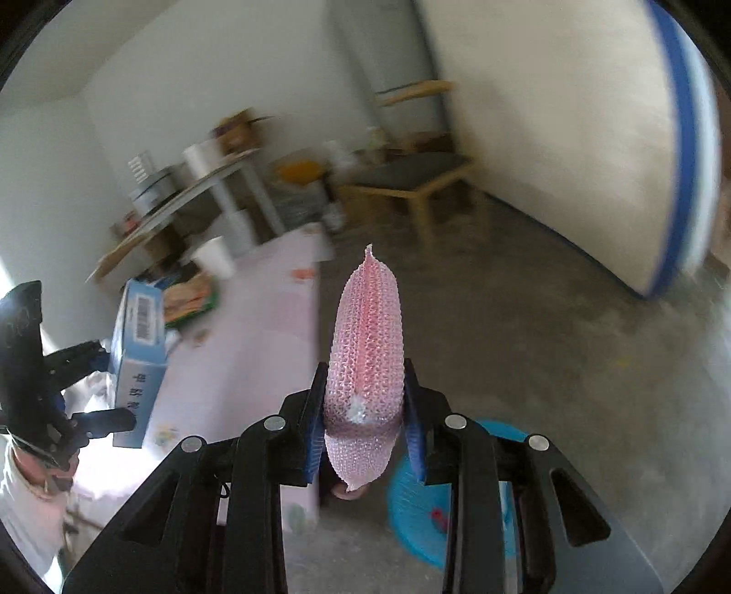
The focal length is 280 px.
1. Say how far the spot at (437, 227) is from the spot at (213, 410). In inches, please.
53.7 in
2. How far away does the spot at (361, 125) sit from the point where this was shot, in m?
2.077 m
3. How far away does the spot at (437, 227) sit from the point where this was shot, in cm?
140.3 cm
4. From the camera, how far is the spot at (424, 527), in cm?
32.6 cm
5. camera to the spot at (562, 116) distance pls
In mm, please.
625 mm
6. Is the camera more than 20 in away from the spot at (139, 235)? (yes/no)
yes
